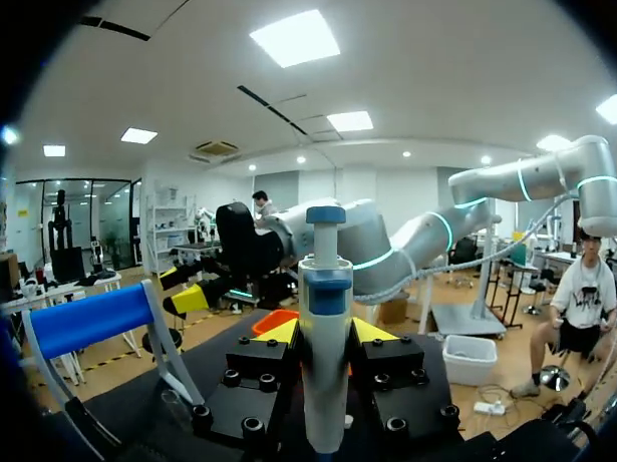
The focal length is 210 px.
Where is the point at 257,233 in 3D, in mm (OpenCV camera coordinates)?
(-75, 3, 308)

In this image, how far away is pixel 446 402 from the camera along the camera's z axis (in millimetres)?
265

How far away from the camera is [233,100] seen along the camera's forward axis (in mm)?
2186

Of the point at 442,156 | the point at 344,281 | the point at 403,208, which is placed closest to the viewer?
the point at 344,281

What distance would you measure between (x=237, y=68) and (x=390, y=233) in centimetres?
466.1

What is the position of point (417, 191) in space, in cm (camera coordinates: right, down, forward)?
(266.3, -99.0, 468.3)

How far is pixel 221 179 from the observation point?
18.191 ft

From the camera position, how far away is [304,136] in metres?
3.57

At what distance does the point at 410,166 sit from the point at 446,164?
943 mm

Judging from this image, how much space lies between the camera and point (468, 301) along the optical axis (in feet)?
7.60

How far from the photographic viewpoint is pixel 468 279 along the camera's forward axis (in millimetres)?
3292

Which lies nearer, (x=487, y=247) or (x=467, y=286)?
(x=487, y=247)

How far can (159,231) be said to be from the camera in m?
3.55

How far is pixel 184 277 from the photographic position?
279mm

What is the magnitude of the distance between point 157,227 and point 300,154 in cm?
346.3

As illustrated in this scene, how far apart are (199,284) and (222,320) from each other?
234.6 centimetres

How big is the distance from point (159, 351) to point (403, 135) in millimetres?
3995

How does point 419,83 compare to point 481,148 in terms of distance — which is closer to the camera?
point 419,83

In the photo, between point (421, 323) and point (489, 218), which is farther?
point (421, 323)

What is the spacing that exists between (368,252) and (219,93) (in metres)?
2.63

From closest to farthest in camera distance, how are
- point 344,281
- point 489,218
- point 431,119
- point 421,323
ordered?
point 344,281, point 489,218, point 421,323, point 431,119

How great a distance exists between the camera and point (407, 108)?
7.504 feet

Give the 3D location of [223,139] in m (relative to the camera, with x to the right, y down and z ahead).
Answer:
(-1.580, -1.679, 3.439)
